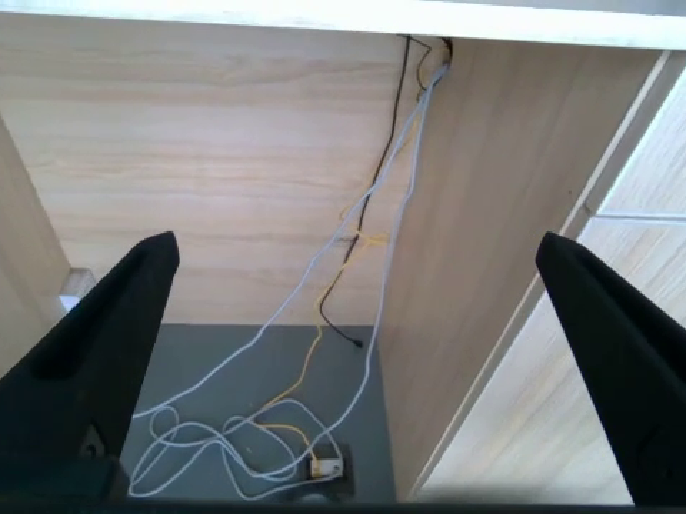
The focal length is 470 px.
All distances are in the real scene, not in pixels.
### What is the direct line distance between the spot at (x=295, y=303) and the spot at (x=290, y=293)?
It's about 3.8 centimeters.

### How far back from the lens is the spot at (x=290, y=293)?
Estimated at 115.8 centimeters.

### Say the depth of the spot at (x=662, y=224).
Looks like 38.6 centimeters.

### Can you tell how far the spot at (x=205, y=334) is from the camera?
119.2 centimeters, roughly.

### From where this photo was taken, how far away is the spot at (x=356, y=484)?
It's about 99.7 centimeters away.

